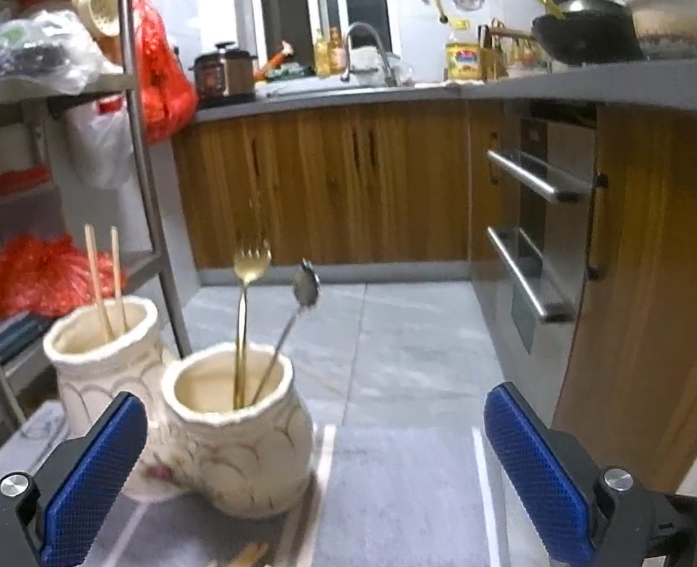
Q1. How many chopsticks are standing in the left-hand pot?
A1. Two chopsticks

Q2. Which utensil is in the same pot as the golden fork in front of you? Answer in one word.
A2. Spoon

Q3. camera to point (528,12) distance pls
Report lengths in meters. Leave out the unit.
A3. 1.487

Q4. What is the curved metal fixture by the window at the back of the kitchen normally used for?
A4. Running water into the sink

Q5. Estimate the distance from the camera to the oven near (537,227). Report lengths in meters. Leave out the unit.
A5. 0.796

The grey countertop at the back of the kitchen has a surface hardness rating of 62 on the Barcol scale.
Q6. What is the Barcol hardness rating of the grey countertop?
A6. 62 Barcol

